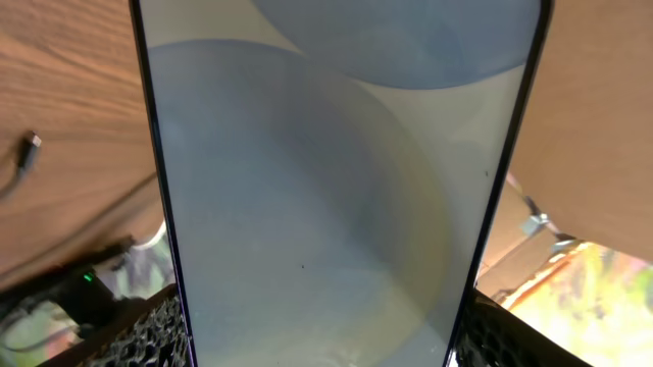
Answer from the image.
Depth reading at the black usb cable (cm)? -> 24.5
